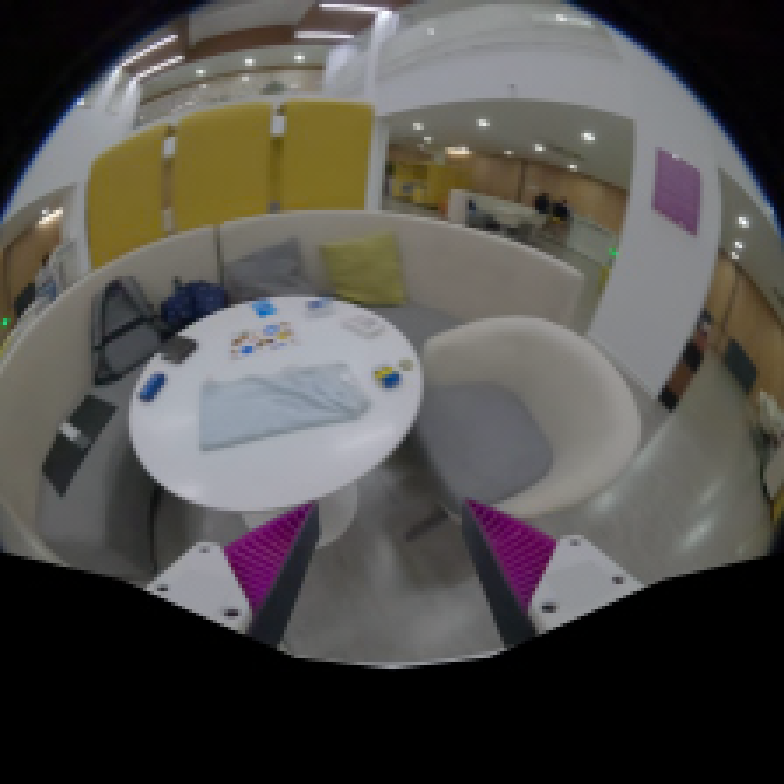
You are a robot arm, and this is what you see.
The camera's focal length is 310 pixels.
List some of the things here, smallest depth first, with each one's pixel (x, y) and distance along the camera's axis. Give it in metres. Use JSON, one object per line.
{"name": "light blue cloth", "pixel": [239, 411], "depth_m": 0.625}
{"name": "yellow and blue cube", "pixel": [386, 379], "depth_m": 0.736}
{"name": "black wallet", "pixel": [176, 348], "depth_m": 0.748}
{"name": "white armchair", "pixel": [586, 411], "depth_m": 0.824}
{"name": "sticker sheet", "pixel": [278, 334], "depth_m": 0.877}
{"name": "dark blue bag", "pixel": [190, 302], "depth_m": 1.228}
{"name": "gray pillow", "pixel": [274, 271], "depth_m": 1.403}
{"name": "yellow pillow", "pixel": [362, 271], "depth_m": 1.527}
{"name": "curved beige sofa", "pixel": [456, 201], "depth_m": 5.639}

